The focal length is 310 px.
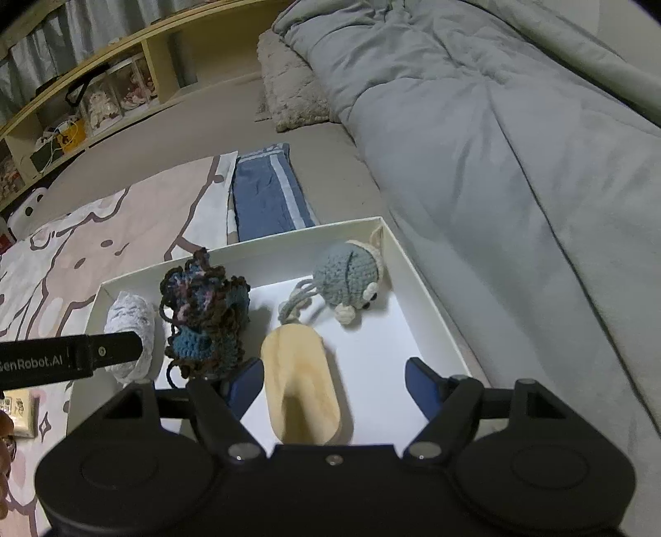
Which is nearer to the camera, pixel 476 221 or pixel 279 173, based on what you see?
pixel 476 221

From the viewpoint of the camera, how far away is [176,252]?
0.312 m

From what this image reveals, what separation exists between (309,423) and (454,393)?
0.112m

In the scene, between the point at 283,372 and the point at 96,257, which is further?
the point at 96,257

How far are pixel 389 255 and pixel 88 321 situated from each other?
0.265m

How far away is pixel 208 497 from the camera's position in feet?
0.134

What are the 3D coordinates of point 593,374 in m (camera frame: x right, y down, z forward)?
(0.161, 0.055, 0.138)

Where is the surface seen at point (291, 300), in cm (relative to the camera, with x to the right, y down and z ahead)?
(-3.4, 1.0, 22.7)

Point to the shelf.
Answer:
(103, 95)

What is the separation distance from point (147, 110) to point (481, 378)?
3.632 feet

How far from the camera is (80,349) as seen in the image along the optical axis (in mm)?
109

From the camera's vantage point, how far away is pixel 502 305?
213mm

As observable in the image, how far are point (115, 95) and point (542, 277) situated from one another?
49.46 inches

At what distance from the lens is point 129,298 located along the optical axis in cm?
22.6

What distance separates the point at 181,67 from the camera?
842 millimetres

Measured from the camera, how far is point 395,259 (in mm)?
240

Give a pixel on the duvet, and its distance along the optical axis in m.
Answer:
(496,145), 0.225 m

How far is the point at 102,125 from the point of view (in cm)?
74.4

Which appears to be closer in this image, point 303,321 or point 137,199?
point 303,321
